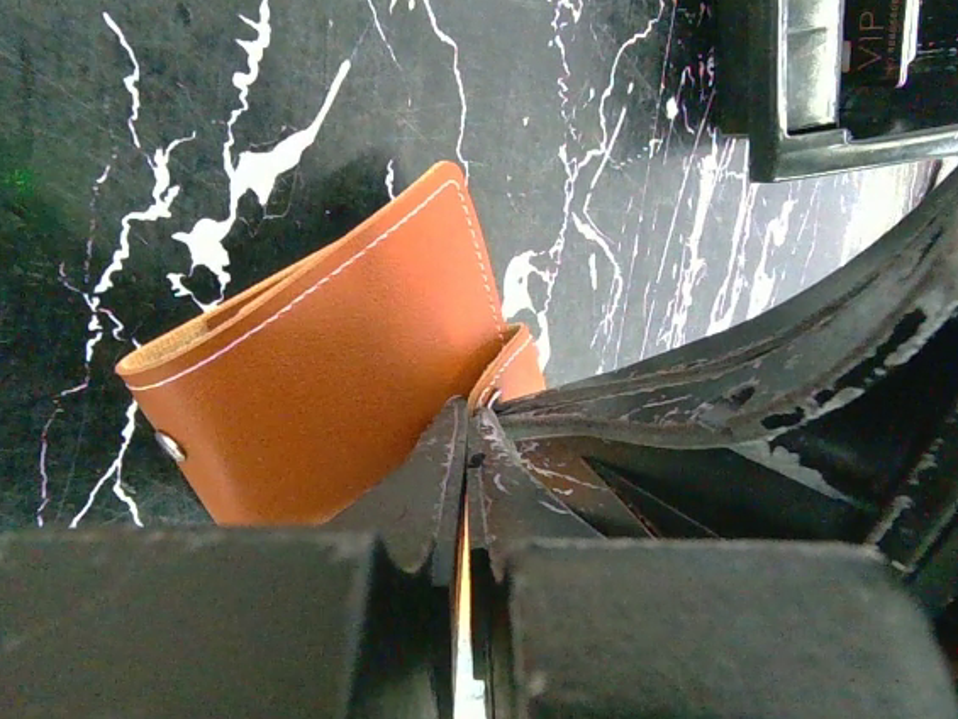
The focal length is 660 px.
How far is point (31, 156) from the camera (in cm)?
9.7
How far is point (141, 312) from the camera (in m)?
0.112
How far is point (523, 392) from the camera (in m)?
0.165
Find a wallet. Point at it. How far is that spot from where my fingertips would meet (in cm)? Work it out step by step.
Where the fingertips would meet: pixel (461, 424), depth ~ 14.9 cm
Wallet: pixel (285, 399), depth ~ 11.9 cm
Ahead = object depth - fingertip depth = 11.9 - 14.9 = -3.0 cm
Right of the fingertips ~ -3.1 cm
Down from the fingertips ~ -0.8 cm
Total distance = sqrt(ahead**2 + right**2 + down**2) = sqrt((-3.0)**2 + (-3.1)**2 + (-0.8)**2) = 4.4 cm
